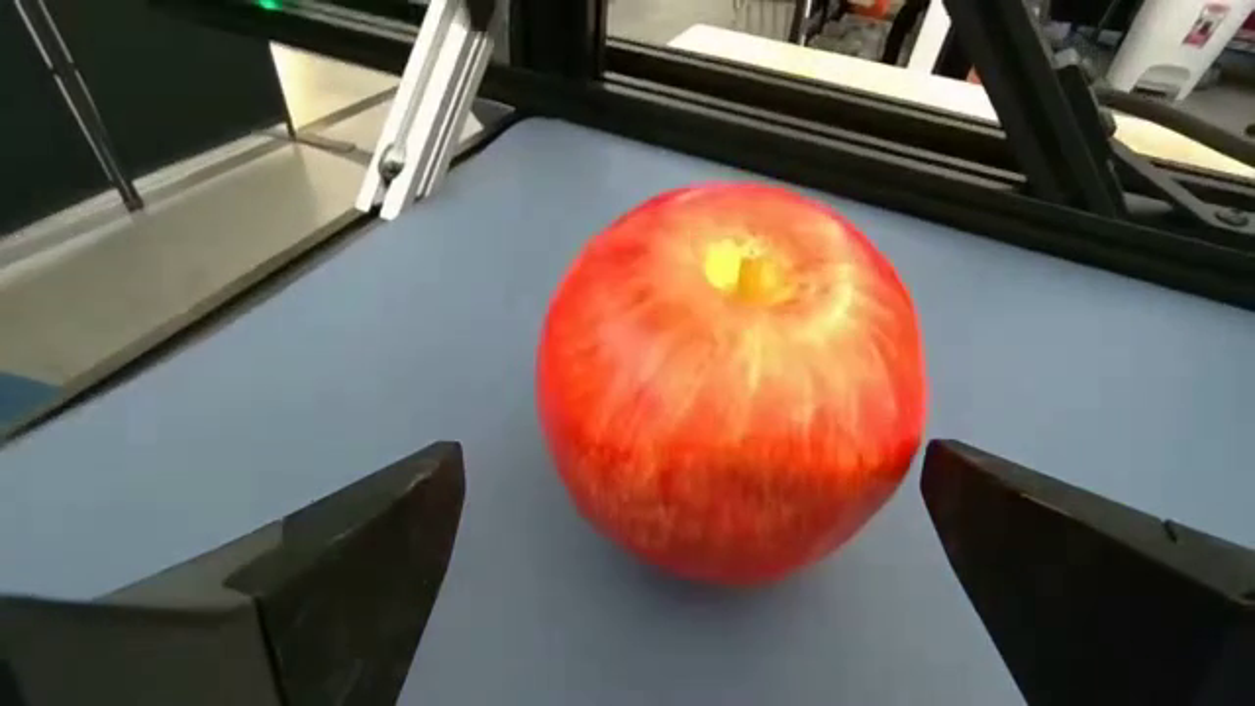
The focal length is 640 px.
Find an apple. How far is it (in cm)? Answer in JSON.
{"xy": [728, 373], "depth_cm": 9.1}
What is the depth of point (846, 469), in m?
0.09
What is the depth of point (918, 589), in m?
0.13
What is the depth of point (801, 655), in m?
0.12
